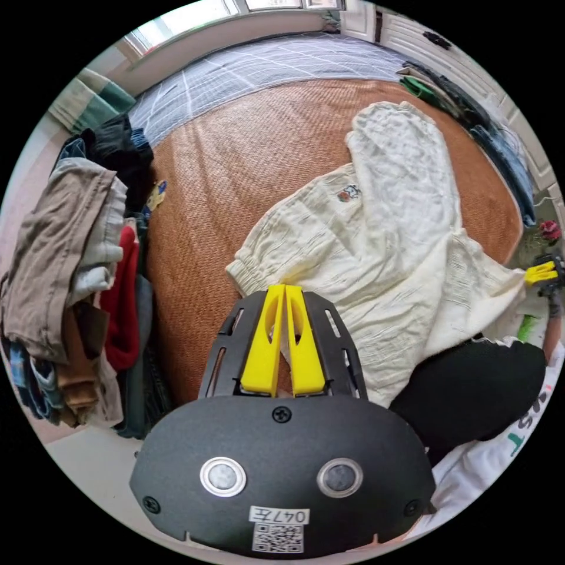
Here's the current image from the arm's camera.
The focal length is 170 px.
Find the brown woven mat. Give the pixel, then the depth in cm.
(246, 159), 50.4 centimetres
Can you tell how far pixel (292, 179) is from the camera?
47.7 centimetres
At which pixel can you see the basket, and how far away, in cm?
No basket in view
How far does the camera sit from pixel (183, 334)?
46.9 centimetres
